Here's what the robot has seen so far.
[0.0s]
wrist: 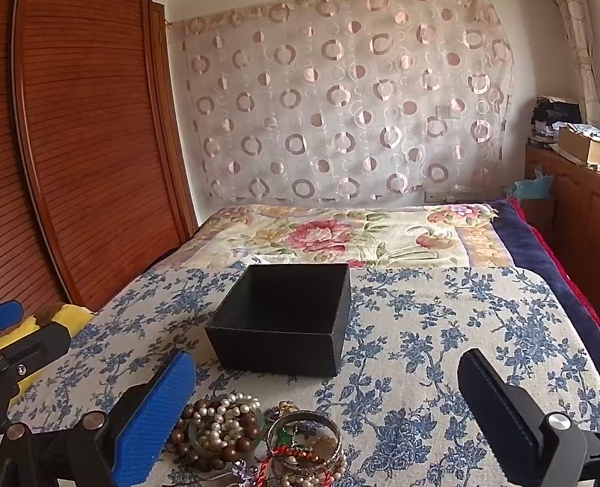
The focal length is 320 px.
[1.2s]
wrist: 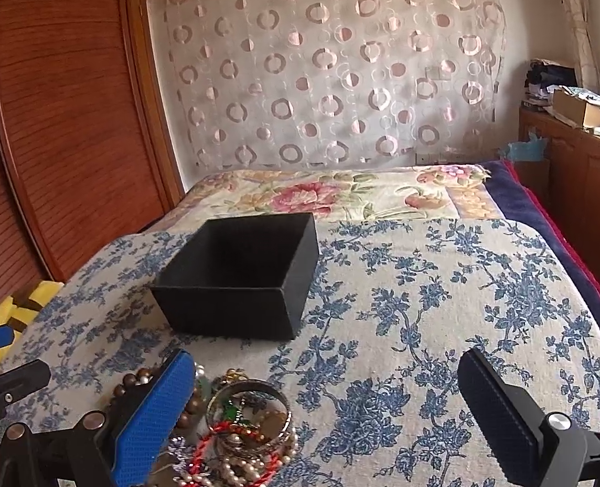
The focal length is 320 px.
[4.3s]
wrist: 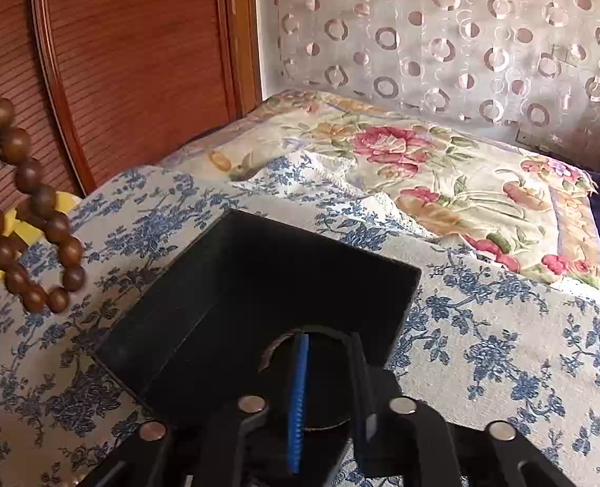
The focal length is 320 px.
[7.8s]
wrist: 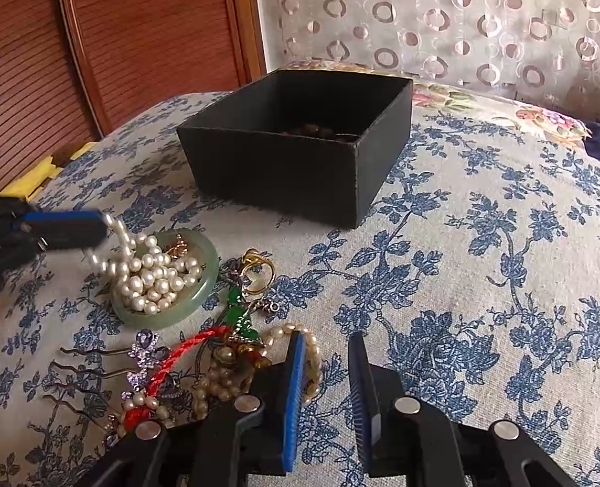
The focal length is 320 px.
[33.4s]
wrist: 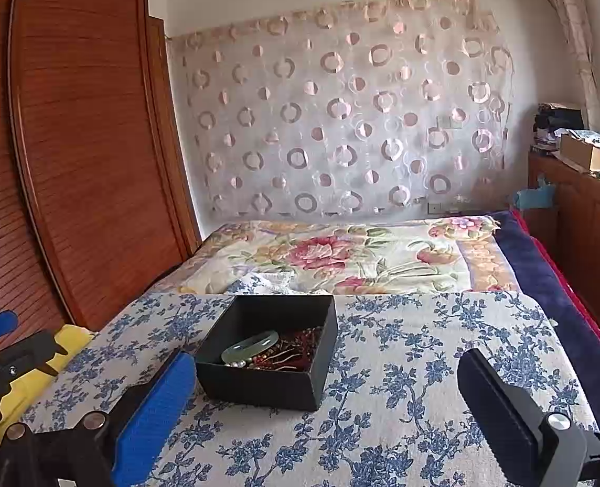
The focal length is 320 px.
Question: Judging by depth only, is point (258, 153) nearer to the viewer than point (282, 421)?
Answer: No

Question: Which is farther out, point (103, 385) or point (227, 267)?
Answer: Point (227, 267)

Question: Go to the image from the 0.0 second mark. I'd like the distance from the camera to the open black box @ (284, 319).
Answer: 0.377 m

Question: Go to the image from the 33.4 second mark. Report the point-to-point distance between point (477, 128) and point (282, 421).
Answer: 2.116 m

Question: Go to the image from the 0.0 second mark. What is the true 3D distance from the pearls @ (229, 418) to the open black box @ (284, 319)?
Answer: 0.153 m

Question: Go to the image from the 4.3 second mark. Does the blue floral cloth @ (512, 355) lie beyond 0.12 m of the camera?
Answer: Yes

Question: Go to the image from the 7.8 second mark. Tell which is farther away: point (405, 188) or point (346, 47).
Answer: Point (346, 47)

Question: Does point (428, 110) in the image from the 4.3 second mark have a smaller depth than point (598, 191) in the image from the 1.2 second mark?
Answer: No

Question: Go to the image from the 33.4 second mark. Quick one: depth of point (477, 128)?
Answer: 1.781 m

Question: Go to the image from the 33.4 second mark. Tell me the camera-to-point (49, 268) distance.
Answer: 0.789 m

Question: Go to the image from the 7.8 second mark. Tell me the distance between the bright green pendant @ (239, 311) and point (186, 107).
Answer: 0.372 m

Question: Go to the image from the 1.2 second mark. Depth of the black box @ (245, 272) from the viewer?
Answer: 0.353 m

